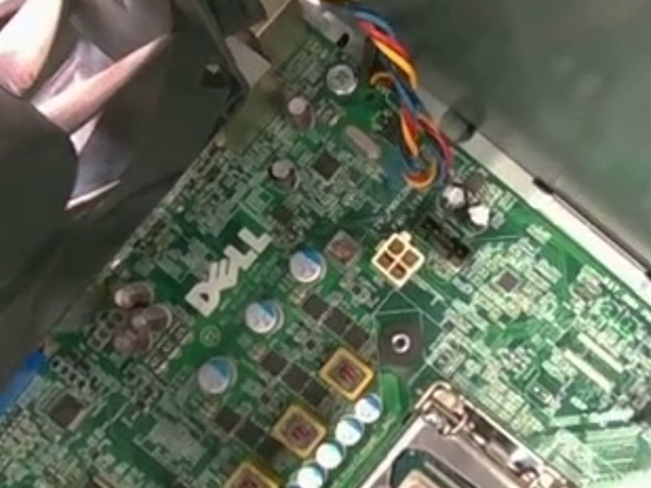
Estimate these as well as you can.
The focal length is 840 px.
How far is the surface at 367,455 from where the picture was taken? 214 mm.
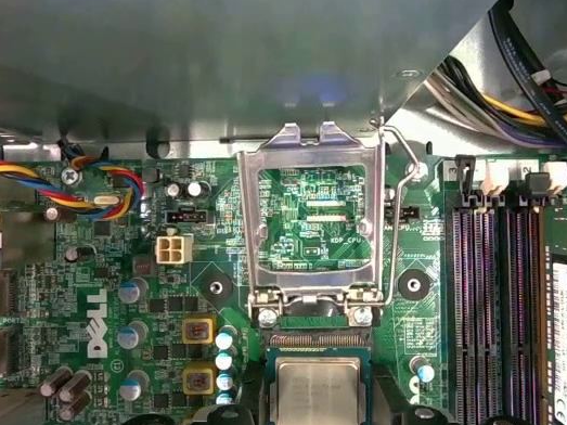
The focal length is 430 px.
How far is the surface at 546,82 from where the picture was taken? 168 mm.
